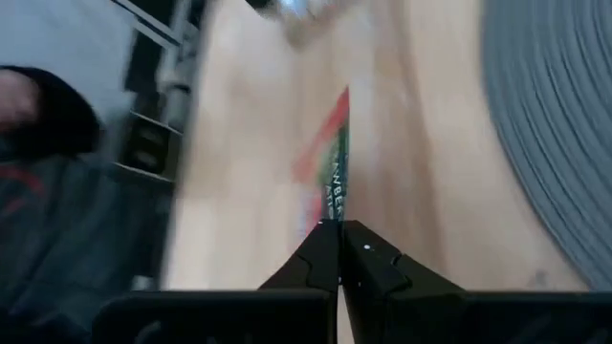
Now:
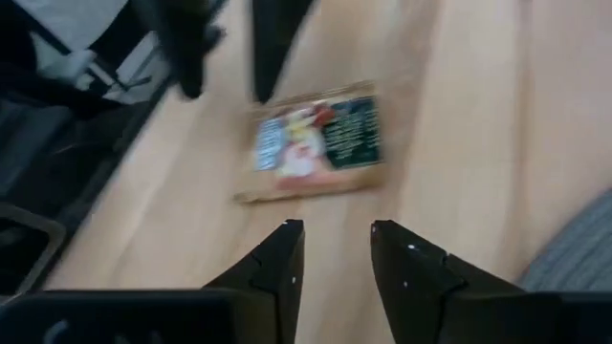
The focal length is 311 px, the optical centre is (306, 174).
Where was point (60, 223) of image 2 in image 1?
[171, 129]
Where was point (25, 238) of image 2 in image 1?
[155, 137]
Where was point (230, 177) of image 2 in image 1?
[274, 39]
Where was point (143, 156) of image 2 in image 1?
[206, 72]
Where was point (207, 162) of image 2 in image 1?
[253, 43]
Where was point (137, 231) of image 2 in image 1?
[224, 109]
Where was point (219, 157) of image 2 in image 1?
[260, 35]
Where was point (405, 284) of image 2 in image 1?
on the gripper
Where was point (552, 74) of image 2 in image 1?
out of view
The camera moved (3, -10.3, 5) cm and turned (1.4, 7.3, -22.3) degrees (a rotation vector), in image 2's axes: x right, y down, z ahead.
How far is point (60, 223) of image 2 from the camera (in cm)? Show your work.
Match in image 1: (171, 129)
Lens distortion: small
Without the rotation = (171, 129) rotated by (-1.4, -7.3, 22.3) degrees = (151, 76)
Parallax in y = 76 - 223 = -147 px
Pixels from centre = 76 - 174 = -98 px
Depth = (focal length * move down - pixels from centre * move ahead) / parallax = (311 * (-10.3) - (-98) * 5) / (-147) = (-3203.3 - (-490)) / (-147) = -2713.3 / (-147) = 18.5 cm
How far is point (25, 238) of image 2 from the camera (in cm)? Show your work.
Match in image 1: (155, 137)
Lens distortion: small
Without the rotation = (155, 137) rotated by (-1.4, -7.3, 22.3) degrees = (131, 76)
Parallax in y = 76 - 238 = -162 px
Pixels from centre = 76 - 174 = -98 px
Depth = (focal length * move down - pixels from centre * move ahead) / parallax = (311 * (-10.3) - (-98) * 5) / (-162) = (-3203.3 - (-490)) / (-162) = -2713.3 / (-162) = 16.7 cm
